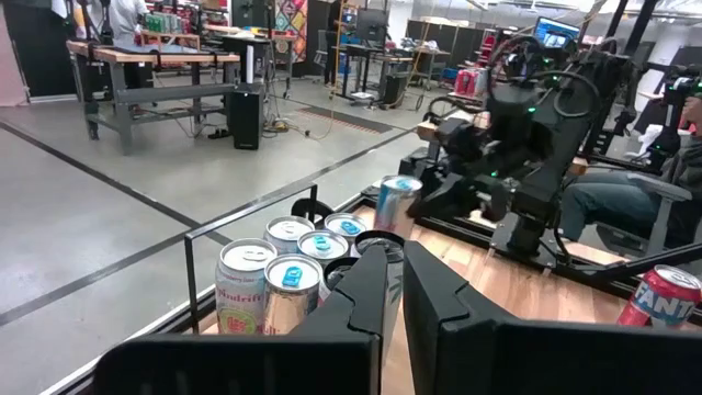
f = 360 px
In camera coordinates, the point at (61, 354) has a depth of 134.3 cm.
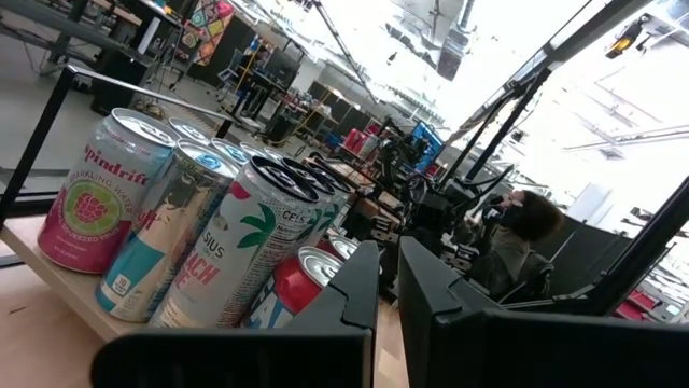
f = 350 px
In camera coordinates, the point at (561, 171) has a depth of 459.2 cm.
